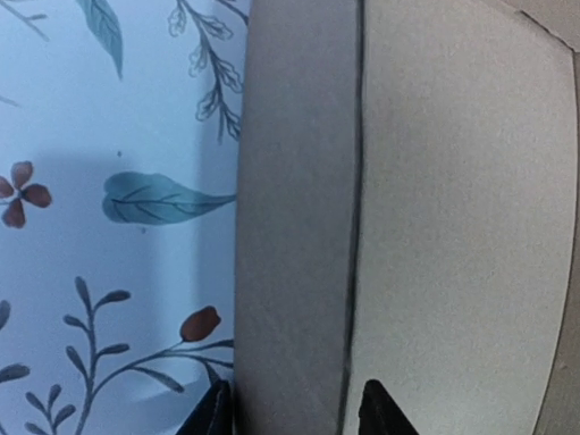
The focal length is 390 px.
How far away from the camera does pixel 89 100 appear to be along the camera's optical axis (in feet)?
0.256

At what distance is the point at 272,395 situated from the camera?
0.080 meters

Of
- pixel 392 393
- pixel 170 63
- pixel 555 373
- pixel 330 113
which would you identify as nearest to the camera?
pixel 330 113

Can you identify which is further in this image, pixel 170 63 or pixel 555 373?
pixel 555 373

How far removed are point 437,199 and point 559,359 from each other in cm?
12.8

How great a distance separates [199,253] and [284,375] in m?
0.035

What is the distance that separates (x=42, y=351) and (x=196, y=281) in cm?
4.4

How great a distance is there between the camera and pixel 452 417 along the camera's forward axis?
12.8 centimetres

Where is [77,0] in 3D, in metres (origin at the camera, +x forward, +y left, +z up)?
(0.073, 0.052, 0.051)

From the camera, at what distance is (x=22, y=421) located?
7.5 centimetres

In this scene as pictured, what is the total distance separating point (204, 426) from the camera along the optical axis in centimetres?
7.2

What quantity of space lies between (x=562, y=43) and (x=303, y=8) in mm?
145

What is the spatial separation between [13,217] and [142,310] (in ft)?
0.125

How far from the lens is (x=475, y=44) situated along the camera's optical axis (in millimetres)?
113

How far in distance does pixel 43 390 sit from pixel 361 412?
3.23 inches

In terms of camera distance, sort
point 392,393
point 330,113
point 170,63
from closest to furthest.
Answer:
1. point 330,113
2. point 170,63
3. point 392,393

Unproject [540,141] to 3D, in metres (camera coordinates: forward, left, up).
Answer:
(0.133, -0.102, 0.030)

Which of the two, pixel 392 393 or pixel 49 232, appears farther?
pixel 392 393

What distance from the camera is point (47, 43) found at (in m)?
0.072

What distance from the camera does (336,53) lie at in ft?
0.206

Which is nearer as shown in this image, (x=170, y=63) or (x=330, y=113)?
(x=330, y=113)

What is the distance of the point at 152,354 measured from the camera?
8.9 cm

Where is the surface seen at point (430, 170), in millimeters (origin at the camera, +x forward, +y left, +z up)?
(109, -42, 14)
